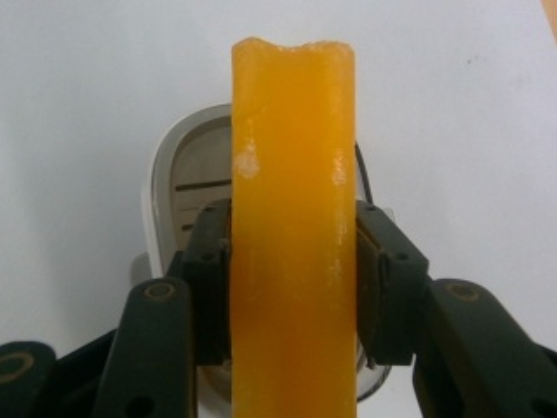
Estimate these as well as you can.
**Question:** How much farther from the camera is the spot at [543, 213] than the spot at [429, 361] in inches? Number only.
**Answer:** 5.7

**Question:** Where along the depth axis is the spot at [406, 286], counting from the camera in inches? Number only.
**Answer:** 3.0

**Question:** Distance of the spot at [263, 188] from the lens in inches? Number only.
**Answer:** 3.4

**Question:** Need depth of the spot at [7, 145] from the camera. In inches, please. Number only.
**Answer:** 7.1

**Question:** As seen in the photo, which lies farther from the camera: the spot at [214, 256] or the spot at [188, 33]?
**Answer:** spot at [188, 33]

